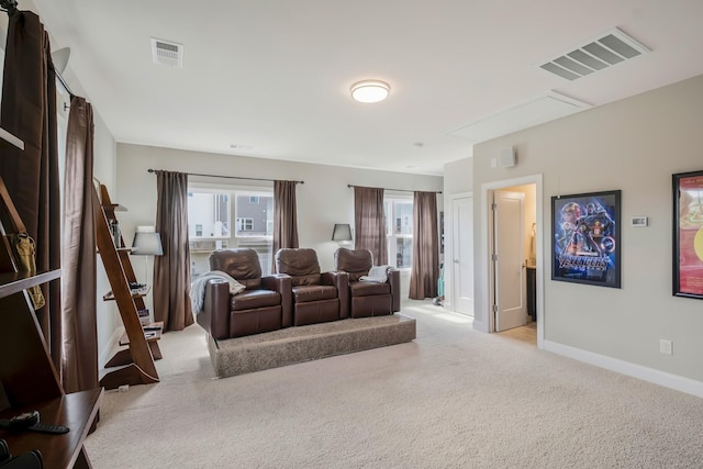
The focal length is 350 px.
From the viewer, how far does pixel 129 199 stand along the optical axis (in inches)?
190

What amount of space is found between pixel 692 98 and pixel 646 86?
1.08ft

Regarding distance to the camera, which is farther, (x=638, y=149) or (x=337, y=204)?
(x=337, y=204)

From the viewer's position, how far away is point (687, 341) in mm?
2898

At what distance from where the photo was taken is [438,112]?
12.0ft

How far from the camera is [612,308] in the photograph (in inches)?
133

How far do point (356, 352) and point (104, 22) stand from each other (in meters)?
3.46

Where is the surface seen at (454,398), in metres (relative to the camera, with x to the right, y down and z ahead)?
(0.81, 1.29, 2.80)

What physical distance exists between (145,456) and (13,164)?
5.69 ft

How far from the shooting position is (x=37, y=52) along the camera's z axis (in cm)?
156

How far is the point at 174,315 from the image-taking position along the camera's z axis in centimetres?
488

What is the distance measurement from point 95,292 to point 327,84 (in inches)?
92.4

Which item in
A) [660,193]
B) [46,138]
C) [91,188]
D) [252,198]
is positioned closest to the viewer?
[46,138]

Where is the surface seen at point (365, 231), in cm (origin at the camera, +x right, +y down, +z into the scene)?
(25, -6, 654)

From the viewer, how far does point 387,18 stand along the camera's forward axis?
210 centimetres

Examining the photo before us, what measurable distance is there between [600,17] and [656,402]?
9.13 feet

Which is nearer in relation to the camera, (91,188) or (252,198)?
(91,188)

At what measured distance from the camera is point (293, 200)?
19.0ft

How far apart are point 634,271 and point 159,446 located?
401cm

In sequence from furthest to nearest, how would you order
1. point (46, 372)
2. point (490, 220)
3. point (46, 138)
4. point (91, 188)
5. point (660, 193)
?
point (490, 220) > point (660, 193) > point (91, 188) > point (46, 138) > point (46, 372)

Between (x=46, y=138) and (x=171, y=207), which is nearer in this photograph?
(x=46, y=138)

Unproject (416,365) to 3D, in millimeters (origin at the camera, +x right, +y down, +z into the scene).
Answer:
(644, 1288, 3488)

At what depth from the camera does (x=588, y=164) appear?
3.54 meters
